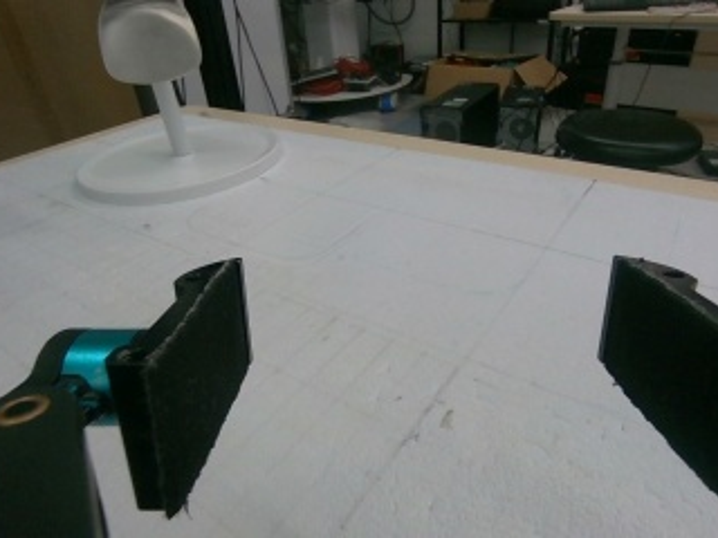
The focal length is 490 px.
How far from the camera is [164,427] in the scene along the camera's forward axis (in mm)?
69

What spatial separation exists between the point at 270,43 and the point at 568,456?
2751 mm

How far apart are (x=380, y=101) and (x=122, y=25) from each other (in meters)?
2.90

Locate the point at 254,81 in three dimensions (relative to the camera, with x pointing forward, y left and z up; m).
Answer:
(2.445, 0.518, 0.935)

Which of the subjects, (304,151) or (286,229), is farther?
(304,151)

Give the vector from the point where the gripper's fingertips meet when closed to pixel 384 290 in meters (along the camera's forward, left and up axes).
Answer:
(0.191, -0.004, -0.007)

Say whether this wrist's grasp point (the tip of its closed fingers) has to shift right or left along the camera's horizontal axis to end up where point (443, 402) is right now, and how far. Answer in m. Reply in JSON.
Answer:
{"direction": "right", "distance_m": 0.027}

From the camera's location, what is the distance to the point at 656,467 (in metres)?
0.19

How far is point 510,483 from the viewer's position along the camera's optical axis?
188mm

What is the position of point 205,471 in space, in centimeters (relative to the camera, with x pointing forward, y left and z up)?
(20.5, 6.4, -8.5)

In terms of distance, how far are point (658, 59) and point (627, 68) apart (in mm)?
264

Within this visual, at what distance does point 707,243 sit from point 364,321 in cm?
23.8

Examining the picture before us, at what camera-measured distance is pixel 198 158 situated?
0.51 m

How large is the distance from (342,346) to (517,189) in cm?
23.3

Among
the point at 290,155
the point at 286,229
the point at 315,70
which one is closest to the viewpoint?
the point at 286,229

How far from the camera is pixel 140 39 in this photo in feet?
1.46

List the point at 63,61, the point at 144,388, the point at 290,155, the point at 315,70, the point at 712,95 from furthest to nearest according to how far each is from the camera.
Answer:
the point at 315,70 > the point at 63,61 > the point at 712,95 > the point at 290,155 > the point at 144,388

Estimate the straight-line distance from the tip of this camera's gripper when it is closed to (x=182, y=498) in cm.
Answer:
6.2

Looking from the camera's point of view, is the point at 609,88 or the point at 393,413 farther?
the point at 609,88

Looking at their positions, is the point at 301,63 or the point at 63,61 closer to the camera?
the point at 63,61

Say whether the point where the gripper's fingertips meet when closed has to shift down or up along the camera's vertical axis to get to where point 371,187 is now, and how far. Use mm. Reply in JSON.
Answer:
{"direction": "up", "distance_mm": 80}

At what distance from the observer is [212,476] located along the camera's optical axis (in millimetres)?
203

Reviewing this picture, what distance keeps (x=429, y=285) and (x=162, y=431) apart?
9.65 inches

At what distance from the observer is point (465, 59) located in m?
2.87

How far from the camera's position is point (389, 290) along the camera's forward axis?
11.93 inches

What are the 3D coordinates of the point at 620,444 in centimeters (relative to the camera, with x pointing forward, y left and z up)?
(19.7, -10.8, -7.3)

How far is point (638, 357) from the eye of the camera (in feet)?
0.29
